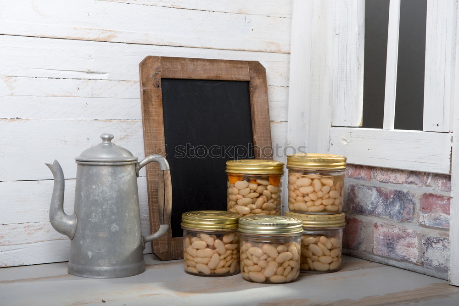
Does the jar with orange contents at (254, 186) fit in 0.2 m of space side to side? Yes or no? yes
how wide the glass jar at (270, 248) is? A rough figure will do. 0.1 m
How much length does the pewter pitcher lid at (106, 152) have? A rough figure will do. 0.1 m
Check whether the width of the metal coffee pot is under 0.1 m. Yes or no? no
